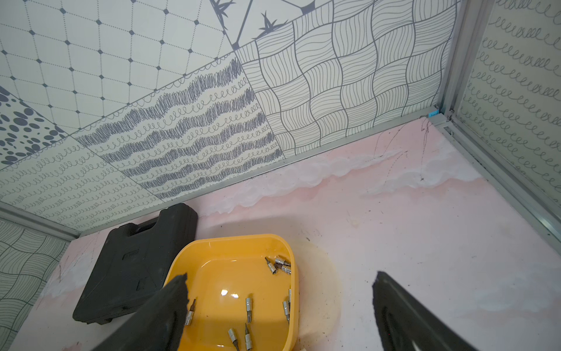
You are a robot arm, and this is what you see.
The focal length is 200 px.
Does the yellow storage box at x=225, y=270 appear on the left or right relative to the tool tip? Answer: left
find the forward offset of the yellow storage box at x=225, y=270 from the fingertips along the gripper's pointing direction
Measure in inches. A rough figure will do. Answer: 8
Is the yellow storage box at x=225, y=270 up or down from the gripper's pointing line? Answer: down
